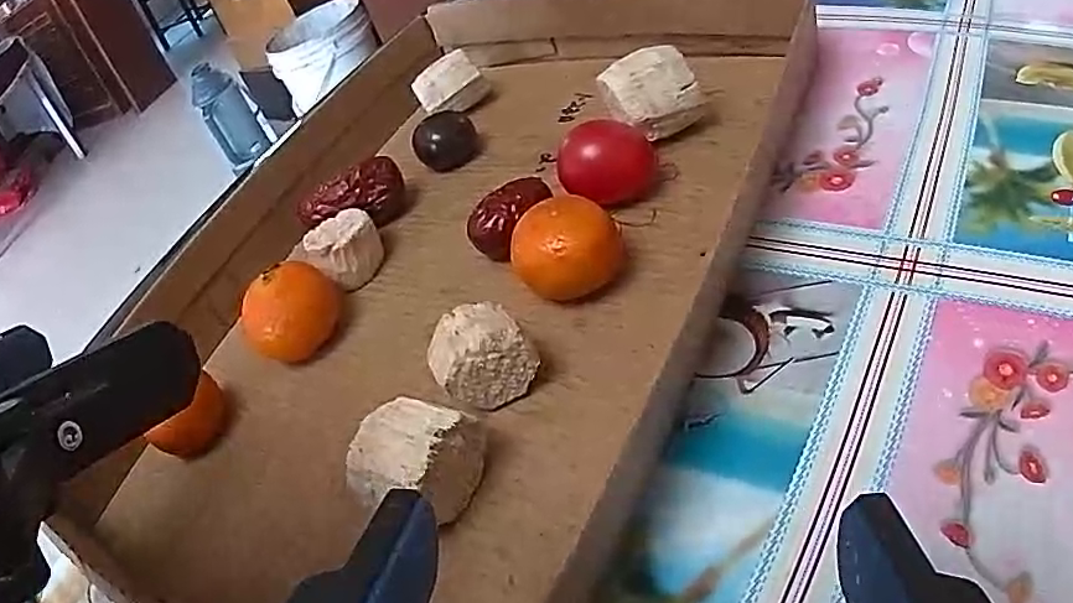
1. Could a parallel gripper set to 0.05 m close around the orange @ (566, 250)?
Yes.
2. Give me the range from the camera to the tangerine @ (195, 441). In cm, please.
22.7 cm.
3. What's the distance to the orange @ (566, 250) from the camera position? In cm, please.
22.0 cm.
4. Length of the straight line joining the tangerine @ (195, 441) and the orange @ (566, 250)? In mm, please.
146 mm.
